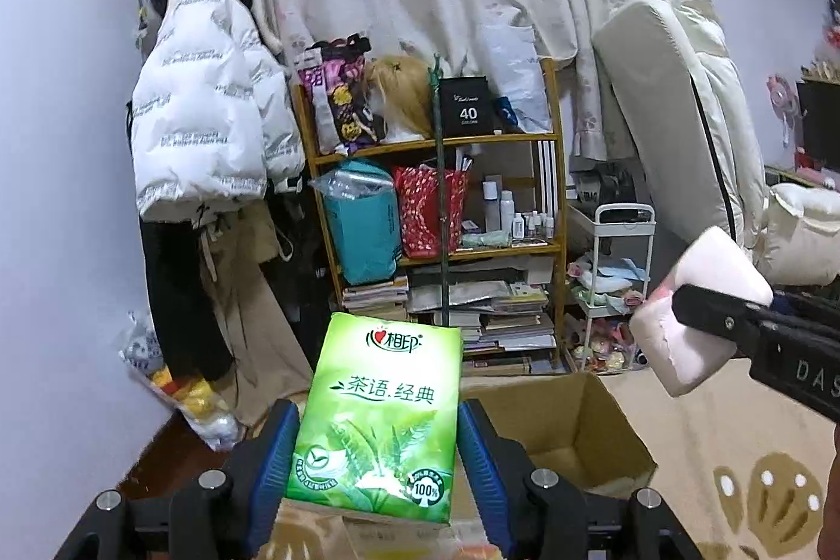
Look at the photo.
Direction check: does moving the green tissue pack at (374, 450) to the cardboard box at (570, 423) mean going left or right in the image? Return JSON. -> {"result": "right"}
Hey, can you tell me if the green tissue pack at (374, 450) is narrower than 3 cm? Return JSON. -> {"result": false}
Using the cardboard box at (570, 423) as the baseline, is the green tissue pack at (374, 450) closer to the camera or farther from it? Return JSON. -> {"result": "closer"}
